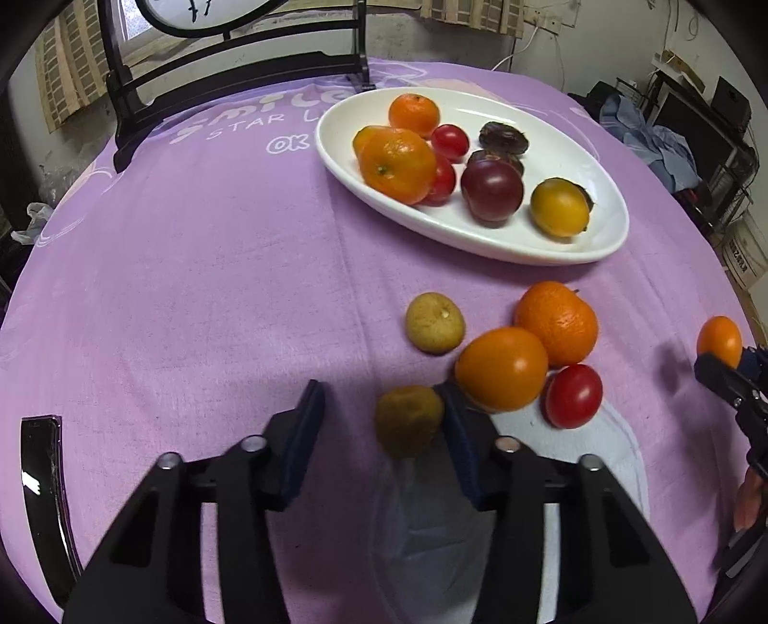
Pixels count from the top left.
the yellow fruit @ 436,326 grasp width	2.5 cm
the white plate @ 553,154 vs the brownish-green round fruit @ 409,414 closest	The brownish-green round fruit
